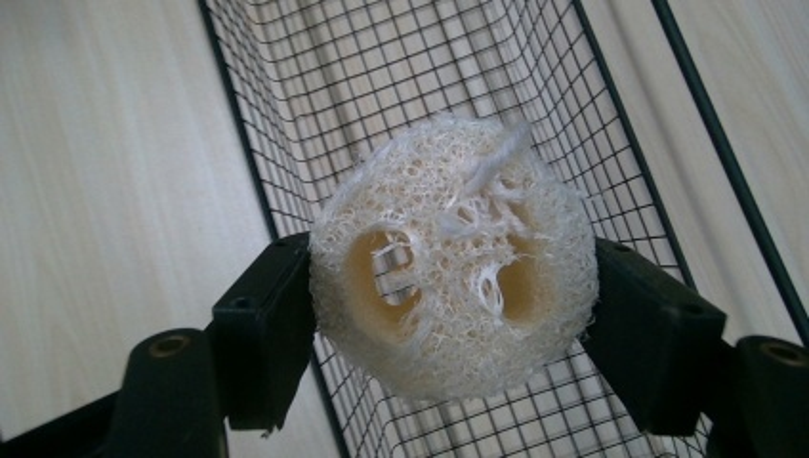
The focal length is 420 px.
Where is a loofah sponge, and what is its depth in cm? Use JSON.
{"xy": [456, 279], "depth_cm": 7.4}
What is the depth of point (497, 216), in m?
0.073
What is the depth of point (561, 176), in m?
0.236
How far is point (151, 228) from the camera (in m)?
0.251
